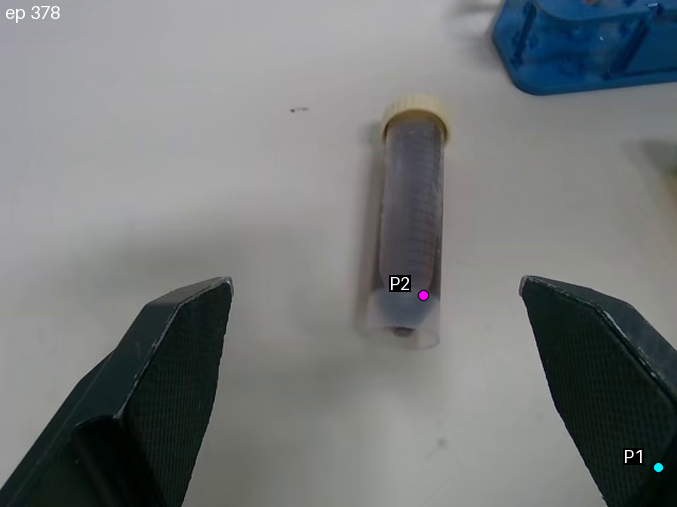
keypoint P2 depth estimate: 15 cm
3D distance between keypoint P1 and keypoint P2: 10 cm
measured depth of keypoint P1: 6 cm
